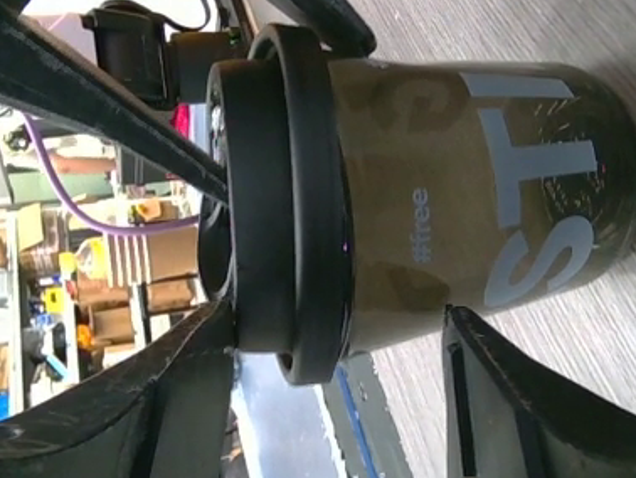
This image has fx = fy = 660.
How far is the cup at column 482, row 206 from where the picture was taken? Roughly 5.5 in
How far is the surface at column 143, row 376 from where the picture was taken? Roughly 3.8 in
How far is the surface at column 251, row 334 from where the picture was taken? Roughly 5.6 in
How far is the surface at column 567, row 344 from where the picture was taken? Roughly 8.3 in
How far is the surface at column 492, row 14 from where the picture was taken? Roughly 9.0 in
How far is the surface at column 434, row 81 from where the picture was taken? Roughly 5.8 in
